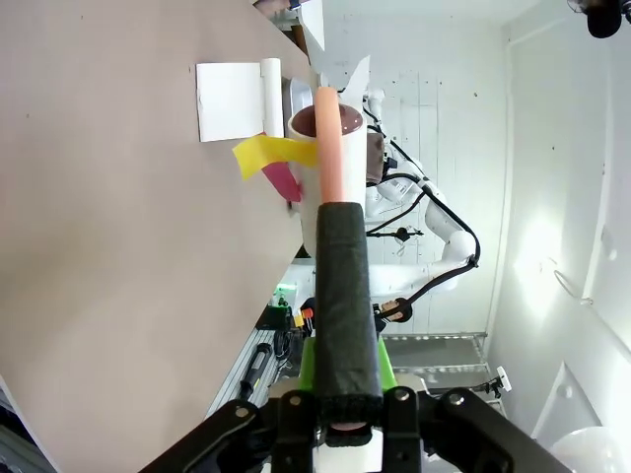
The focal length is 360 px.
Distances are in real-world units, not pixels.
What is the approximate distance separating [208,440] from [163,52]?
1.230 ft

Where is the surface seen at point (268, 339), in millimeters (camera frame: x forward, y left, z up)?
(1138, 154, -319)

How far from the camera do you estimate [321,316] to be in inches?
4.44

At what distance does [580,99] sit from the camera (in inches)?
77.63

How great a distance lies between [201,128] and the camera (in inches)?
16.47

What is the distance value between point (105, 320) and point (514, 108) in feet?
13.13

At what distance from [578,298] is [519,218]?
1.35m

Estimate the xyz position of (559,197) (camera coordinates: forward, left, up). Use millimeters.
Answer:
(2434, -1990, 365)

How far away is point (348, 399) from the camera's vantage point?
9.2 cm

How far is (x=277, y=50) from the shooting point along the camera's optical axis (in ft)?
2.52

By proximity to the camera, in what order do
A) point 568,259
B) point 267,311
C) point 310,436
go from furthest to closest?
point 568,259, point 267,311, point 310,436

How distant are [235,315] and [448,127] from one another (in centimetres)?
360.3

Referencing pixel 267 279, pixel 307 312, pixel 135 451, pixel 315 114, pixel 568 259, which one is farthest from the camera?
pixel 568 259

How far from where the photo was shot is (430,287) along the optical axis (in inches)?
41.87

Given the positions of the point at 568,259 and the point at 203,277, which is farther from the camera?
the point at 568,259

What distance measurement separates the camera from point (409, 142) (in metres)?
3.67

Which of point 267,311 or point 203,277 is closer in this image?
point 203,277

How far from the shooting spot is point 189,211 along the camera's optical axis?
40.7 cm

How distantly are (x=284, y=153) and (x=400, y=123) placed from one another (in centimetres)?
377.4

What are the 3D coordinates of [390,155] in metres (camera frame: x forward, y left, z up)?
(1.304, -0.284, 0.329)

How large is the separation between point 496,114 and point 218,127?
376.7 cm

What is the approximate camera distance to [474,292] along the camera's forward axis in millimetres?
3973
